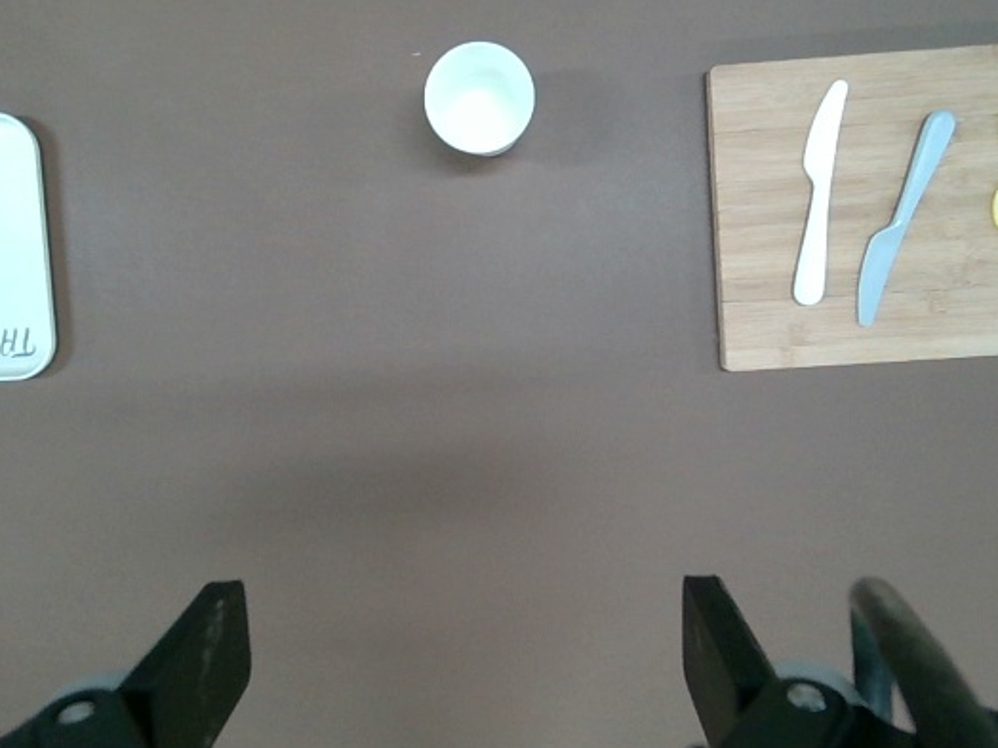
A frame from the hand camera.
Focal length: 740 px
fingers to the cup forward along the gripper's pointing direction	40.9 centimeters
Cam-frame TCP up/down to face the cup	up
